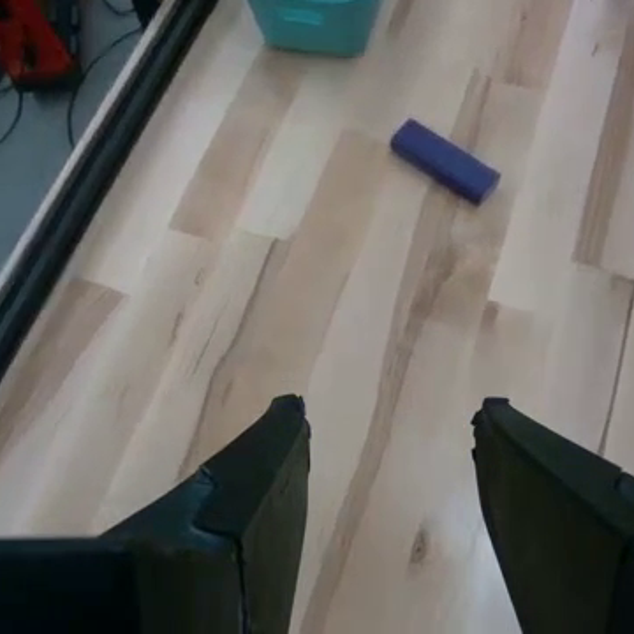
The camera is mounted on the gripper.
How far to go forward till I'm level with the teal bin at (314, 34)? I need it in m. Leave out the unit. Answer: 0.365
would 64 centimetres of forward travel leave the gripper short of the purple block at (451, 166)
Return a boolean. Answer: False
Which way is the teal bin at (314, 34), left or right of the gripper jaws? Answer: left
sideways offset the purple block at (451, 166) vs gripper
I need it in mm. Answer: right by 62
